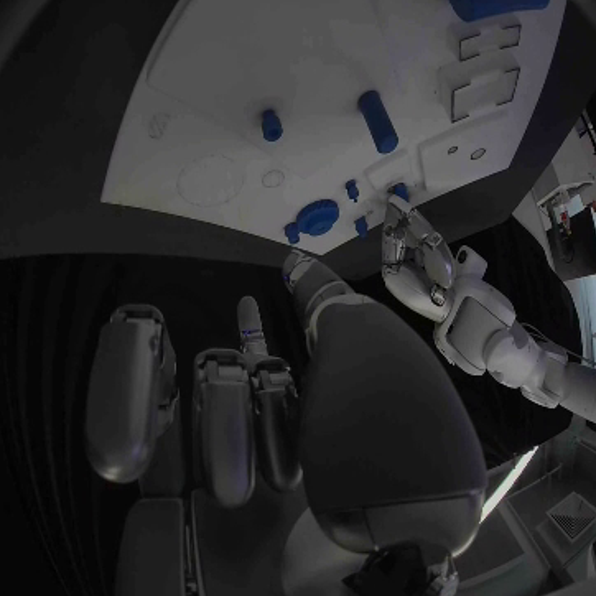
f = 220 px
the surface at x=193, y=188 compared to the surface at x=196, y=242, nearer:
the surface at x=193, y=188
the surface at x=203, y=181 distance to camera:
189 mm
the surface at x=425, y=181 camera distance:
271 mm
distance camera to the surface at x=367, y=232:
434 mm
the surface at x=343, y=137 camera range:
169 mm
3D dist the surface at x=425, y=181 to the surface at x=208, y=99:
286 mm
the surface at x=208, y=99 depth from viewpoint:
110 mm
